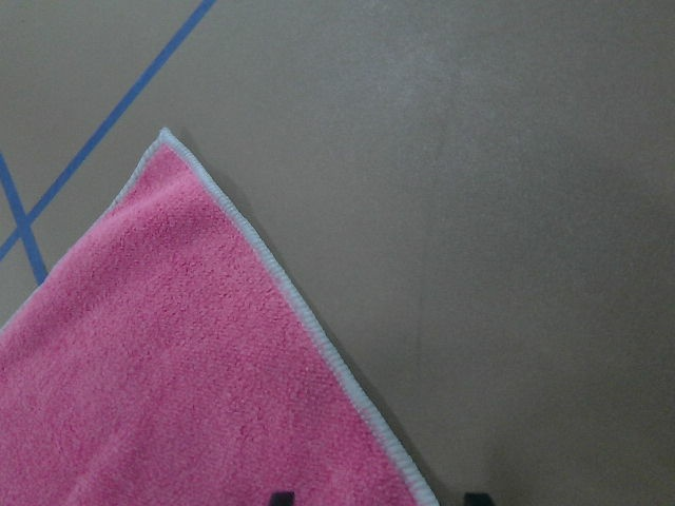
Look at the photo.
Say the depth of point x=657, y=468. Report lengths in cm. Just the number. 13.9
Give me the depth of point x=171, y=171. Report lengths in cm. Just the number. 26.4
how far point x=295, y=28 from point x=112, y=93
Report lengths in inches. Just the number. 5.5
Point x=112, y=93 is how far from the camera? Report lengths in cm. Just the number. 31.4
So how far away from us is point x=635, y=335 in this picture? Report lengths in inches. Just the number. 5.9
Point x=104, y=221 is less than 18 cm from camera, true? no
